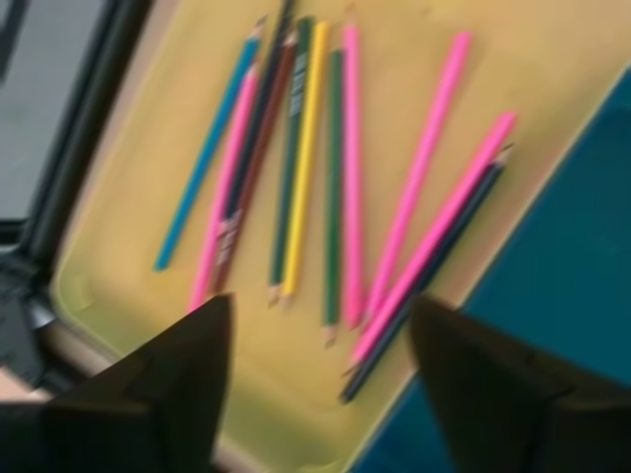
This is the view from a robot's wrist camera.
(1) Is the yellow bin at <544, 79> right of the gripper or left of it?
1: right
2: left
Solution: 1
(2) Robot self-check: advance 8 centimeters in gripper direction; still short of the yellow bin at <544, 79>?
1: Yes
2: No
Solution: 1
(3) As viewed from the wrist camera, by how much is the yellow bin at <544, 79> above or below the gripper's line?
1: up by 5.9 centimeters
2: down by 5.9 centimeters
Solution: 1
